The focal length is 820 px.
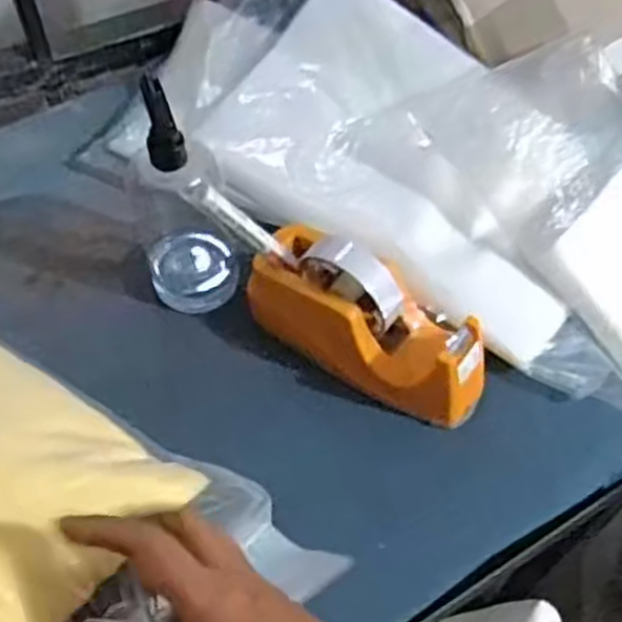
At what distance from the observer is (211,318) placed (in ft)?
2.309

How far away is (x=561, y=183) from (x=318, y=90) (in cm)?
24.1

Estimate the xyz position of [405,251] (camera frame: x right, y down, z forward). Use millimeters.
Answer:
(79, -48, 698)

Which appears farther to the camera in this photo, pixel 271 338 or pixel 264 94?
pixel 264 94

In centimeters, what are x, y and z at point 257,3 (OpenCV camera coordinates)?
(-4.8, -28.5, 81.6)

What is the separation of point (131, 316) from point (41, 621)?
349mm

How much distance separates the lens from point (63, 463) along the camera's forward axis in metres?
0.444

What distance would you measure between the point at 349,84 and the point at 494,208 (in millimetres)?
184

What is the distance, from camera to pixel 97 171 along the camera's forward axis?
773 mm

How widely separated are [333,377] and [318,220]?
0.138 m

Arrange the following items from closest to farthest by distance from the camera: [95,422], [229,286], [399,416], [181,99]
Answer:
[95,422]
[399,416]
[229,286]
[181,99]

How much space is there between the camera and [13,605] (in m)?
0.392

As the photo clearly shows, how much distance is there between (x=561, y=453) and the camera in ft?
2.063

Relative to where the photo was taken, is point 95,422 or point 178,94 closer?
point 95,422

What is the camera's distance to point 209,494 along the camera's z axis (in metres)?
0.468

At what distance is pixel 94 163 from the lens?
77.9cm

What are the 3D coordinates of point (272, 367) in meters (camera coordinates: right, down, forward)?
(-0.031, 0.047, 0.676)

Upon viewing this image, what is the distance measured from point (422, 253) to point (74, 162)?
33.3 cm

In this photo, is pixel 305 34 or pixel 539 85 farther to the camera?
pixel 305 34

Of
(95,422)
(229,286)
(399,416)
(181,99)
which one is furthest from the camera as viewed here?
(181,99)

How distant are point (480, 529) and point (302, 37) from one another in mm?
478

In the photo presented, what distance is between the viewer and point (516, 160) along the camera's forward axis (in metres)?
0.668

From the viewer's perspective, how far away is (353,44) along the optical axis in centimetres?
78.3
